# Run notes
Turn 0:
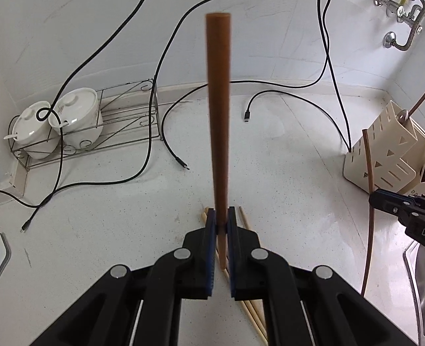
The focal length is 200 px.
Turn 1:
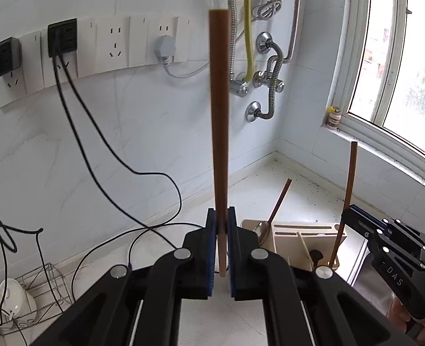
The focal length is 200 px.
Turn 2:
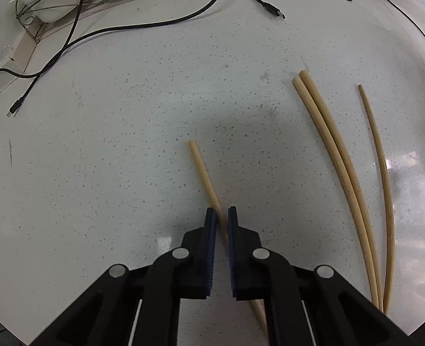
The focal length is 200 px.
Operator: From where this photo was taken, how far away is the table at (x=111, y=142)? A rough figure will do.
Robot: around 143 mm
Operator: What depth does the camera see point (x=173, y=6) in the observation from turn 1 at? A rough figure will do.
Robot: around 262 mm
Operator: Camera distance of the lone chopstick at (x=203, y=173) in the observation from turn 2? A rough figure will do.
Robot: around 137 mm
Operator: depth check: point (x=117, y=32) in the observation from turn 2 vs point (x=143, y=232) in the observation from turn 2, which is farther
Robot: point (x=117, y=32) in the observation from turn 2
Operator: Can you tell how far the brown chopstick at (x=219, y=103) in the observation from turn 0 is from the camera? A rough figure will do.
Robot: around 57 mm
